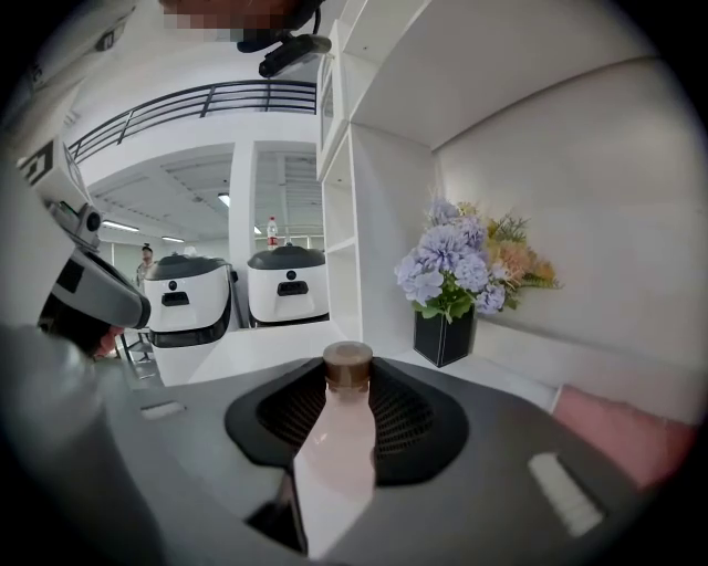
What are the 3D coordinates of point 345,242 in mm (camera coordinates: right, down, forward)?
(-16, -83, 366)

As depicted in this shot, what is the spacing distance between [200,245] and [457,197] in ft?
16.10

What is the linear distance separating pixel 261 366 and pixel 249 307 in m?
0.72

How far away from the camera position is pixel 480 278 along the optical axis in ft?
0.54

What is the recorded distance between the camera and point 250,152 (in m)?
1.29

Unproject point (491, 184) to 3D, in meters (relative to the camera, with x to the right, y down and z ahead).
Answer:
(0.280, -0.194, 0.251)

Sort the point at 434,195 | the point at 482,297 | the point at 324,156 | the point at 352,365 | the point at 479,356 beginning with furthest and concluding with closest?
the point at 324,156
the point at 434,195
the point at 479,356
the point at 482,297
the point at 352,365

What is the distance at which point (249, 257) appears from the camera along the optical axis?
4.585ft

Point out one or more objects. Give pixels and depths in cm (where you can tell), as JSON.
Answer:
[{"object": "brown cap", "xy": [347, 362], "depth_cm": 9.5}, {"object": "small container", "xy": [335, 449]}]

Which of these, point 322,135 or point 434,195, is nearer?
point 434,195

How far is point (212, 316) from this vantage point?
0.78 m

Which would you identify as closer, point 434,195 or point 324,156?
point 434,195

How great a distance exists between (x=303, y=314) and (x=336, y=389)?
0.86 m

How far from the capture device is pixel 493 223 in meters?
0.24

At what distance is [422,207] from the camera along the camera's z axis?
34.6 centimetres

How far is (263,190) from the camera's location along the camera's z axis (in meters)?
2.61

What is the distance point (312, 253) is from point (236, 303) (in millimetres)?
787

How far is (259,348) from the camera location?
1.282 ft
